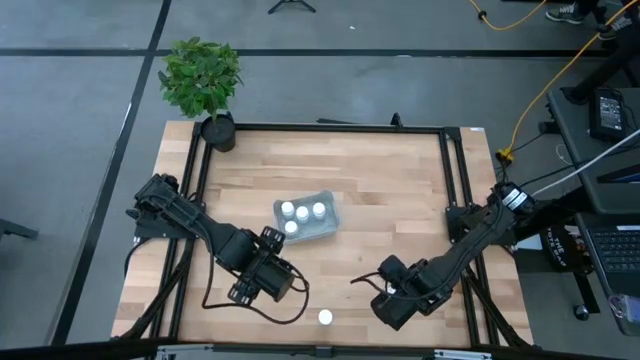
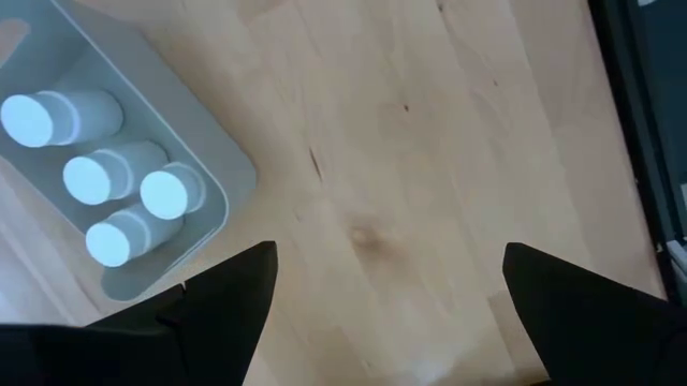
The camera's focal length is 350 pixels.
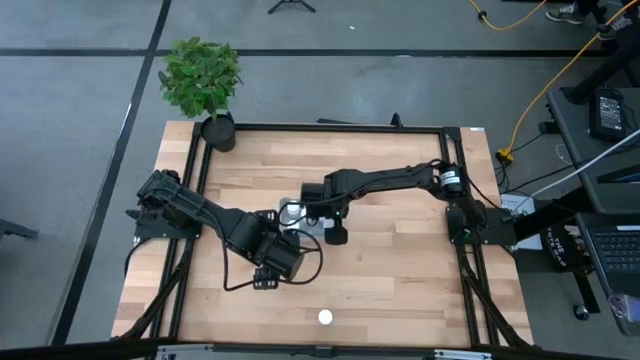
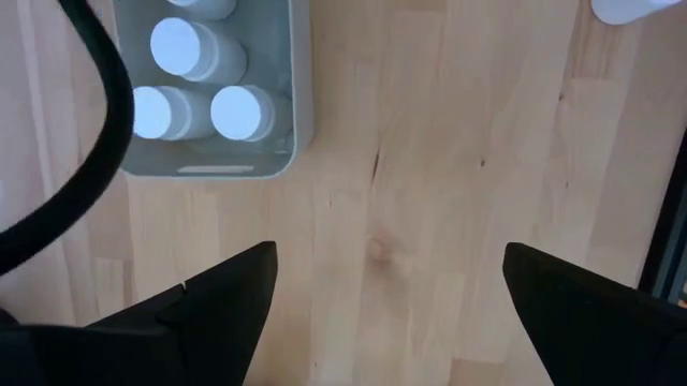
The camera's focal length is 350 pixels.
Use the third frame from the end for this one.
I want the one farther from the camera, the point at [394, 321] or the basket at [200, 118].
point at [394, 321]

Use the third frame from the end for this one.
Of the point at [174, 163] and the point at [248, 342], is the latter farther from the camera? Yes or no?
no

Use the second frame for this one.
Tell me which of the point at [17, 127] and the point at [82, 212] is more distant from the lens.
point at [82, 212]

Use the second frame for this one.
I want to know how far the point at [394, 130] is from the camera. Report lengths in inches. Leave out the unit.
11.2

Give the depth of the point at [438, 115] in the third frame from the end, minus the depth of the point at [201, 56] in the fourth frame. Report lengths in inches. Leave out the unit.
2.0

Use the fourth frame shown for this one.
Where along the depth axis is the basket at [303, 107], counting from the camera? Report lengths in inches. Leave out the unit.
10.0

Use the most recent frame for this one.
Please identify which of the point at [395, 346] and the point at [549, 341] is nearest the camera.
point at [549, 341]

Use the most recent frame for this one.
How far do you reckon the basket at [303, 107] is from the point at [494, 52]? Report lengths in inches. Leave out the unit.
6.1

